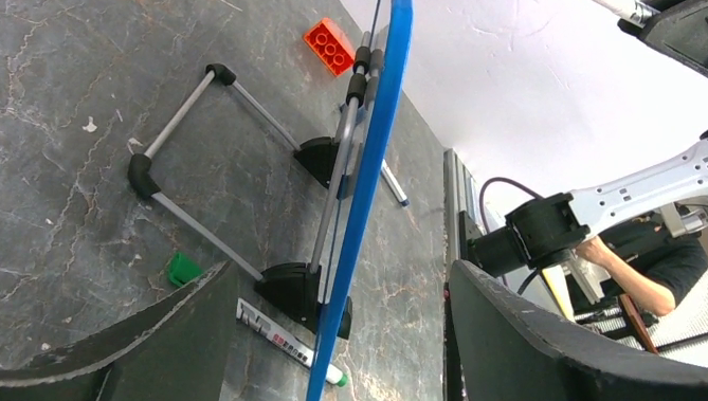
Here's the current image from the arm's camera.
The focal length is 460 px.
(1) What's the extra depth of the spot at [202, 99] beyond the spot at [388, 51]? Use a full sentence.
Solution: The depth gap between the spot at [388, 51] and the farther spot at [202, 99] is 0.216 m.
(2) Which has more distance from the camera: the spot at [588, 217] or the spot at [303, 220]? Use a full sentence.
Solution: Looking at the spot at [303, 220] and the spot at [588, 217], the one further back is the spot at [588, 217].
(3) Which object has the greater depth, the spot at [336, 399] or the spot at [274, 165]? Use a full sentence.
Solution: When the spot at [336, 399] and the spot at [274, 165] are compared by camera distance, the farther is the spot at [274, 165].
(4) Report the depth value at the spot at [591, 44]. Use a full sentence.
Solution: From the viewpoint of this photo, the spot at [591, 44] is 0.767 m away.
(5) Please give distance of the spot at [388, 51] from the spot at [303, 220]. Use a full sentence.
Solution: The distance separating the spot at [388, 51] and the spot at [303, 220] is roughly 0.261 m.
